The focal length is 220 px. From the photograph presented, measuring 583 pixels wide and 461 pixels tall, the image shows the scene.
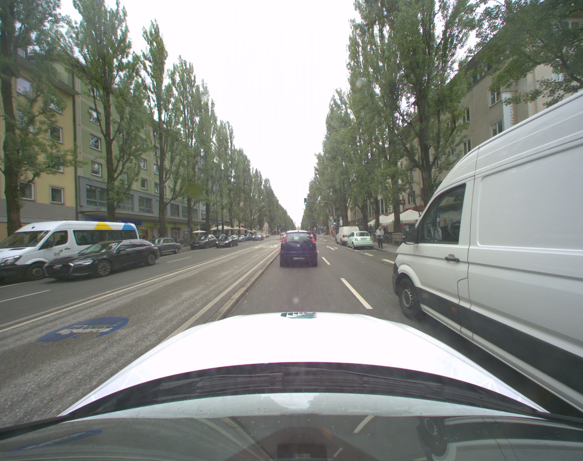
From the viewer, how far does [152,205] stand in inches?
1301

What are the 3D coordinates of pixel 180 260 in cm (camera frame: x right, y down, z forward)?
(-710, 191, 1346)

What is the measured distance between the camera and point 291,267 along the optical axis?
30.6 ft

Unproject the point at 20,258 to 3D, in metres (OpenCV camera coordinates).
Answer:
(-10.75, 1.14, 8.52)

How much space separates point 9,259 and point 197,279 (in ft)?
26.7

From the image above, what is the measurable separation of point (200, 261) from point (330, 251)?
9128 millimetres

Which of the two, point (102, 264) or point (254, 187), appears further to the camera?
point (254, 187)

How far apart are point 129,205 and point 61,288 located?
26912mm

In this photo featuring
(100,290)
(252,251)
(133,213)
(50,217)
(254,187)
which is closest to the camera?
(100,290)

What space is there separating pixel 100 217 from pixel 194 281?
26110mm

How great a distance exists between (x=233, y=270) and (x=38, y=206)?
74.2 ft

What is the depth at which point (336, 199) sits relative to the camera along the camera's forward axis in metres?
44.8

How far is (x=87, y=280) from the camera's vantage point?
329 inches

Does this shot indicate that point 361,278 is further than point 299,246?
No

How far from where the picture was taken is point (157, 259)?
1249 cm

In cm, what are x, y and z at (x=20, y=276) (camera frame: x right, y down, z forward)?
(-1078, 183, 855)

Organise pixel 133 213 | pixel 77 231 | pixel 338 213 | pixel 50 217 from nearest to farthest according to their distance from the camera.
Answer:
1. pixel 77 231
2. pixel 50 217
3. pixel 133 213
4. pixel 338 213

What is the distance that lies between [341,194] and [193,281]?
39469 mm

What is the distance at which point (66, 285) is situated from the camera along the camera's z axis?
7.54 meters

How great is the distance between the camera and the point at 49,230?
9780 mm

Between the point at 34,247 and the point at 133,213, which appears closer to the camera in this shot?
the point at 34,247

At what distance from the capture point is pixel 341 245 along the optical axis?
22.4m

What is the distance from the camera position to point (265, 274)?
7777 mm
